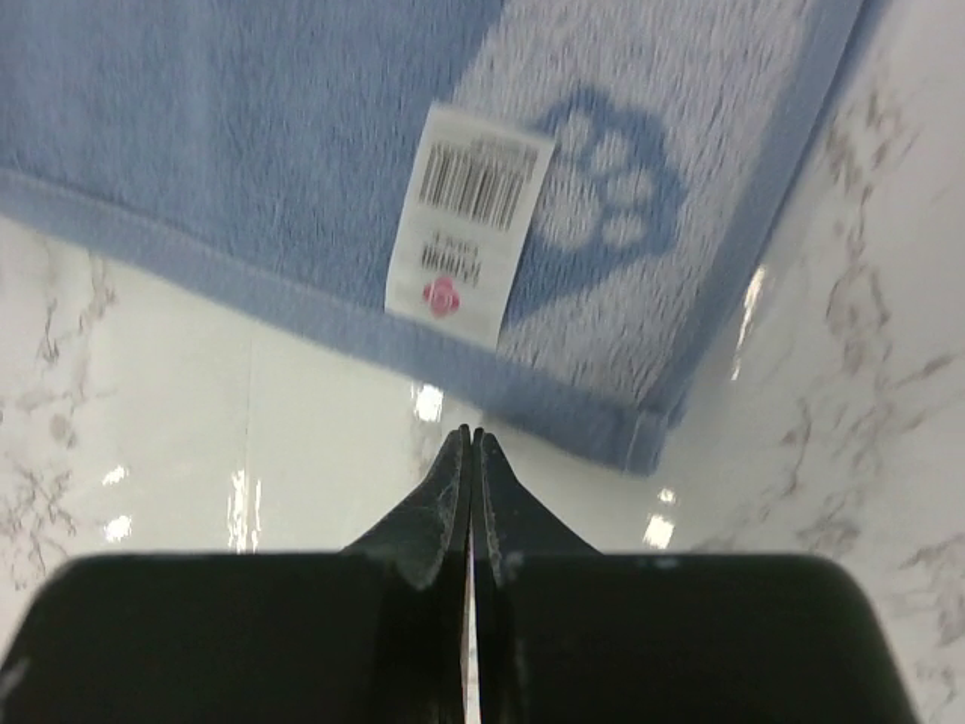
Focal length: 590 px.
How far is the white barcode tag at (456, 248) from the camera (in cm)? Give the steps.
Actual size ≈ 5.0 cm
Edges: (433, 327), (494, 121)
Size in pixels = sqrt((494 - 433)^2 + (327 - 121)^2) = 215 px
Distance from the camera = focal length * actual size / size in pixels = 590 * 5.0 / 215 = 13.7 cm
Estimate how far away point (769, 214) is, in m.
0.121
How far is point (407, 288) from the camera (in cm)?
14.6
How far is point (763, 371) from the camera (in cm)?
13.1
